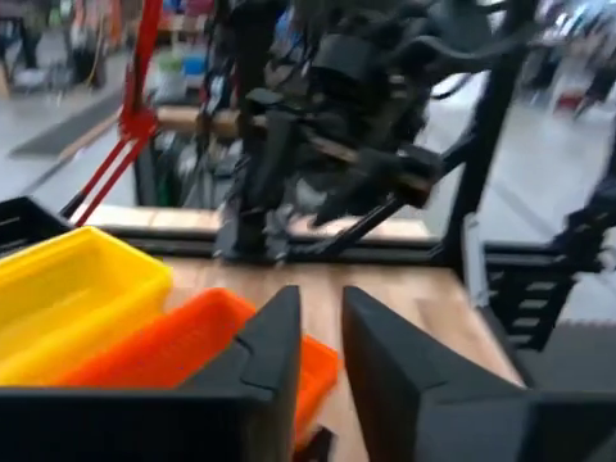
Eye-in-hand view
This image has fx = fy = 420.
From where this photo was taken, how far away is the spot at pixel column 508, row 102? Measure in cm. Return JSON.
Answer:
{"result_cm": 63.8}
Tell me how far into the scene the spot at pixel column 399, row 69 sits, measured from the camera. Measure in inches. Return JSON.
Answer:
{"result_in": 13.5}
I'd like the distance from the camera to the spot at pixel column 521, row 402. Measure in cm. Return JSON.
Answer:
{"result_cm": 3.9}
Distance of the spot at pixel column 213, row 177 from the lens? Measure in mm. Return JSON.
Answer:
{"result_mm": 2767}
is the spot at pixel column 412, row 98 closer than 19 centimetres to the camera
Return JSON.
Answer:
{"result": false}
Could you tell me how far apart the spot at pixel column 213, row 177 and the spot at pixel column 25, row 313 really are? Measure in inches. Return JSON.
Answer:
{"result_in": 98.5}
